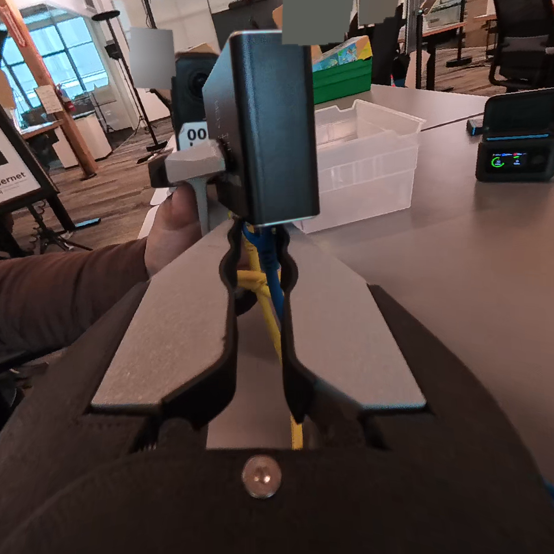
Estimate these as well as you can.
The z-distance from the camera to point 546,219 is 330 millimeters.
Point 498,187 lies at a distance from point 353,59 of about 882 millimeters.
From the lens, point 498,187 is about 397 millimeters away.
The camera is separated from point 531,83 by 2011 millimeters.
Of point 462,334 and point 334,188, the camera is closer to point 462,334.
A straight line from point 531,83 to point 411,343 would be 2754 millimeters long.
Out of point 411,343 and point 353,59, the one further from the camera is point 353,59.
